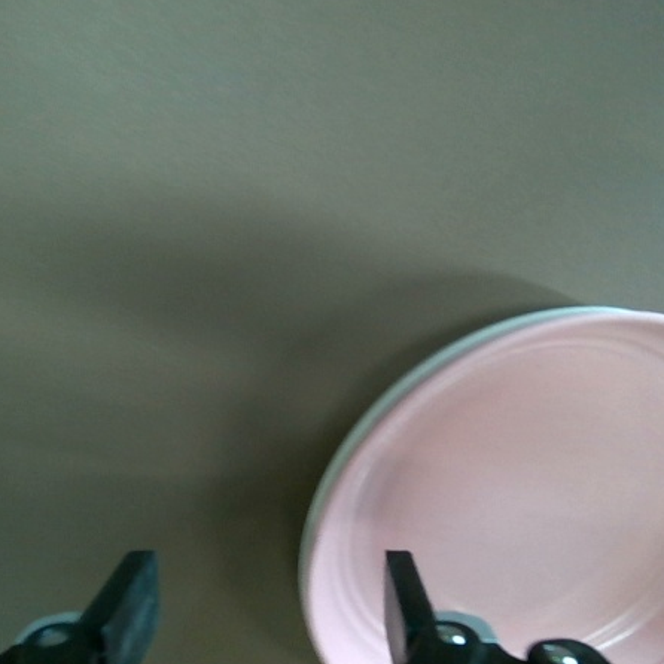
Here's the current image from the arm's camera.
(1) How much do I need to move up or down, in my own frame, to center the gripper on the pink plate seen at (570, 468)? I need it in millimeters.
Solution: Up 8 mm
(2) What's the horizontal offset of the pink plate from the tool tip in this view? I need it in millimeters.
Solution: Right 124 mm
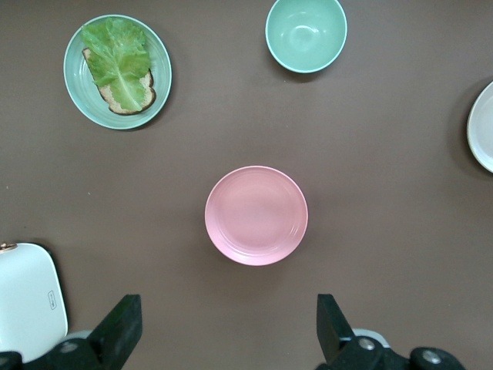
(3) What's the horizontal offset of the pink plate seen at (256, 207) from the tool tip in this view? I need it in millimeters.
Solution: Right 24 mm
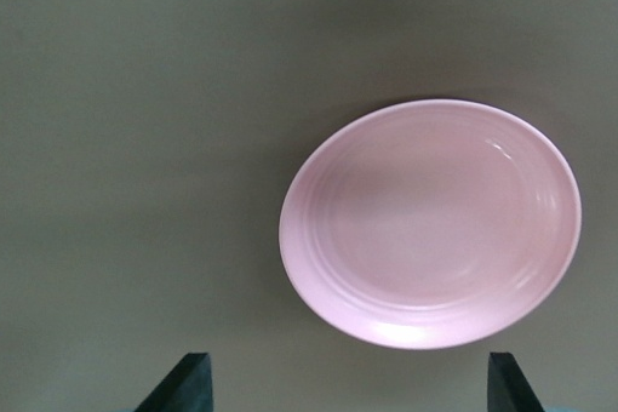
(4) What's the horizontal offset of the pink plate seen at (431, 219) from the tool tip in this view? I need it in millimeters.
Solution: Right 46 mm
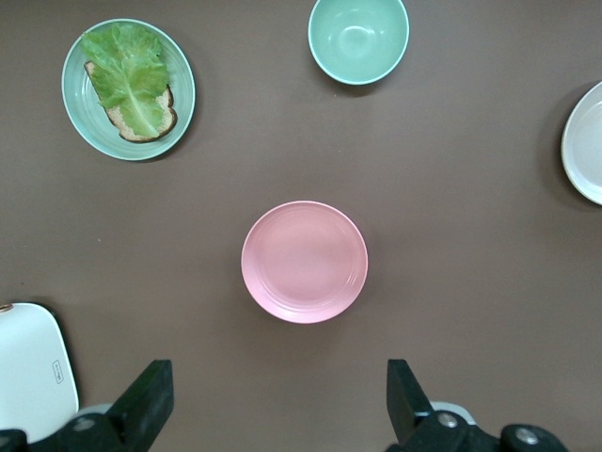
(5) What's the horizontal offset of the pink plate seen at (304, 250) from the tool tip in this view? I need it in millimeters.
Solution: Right 10 mm
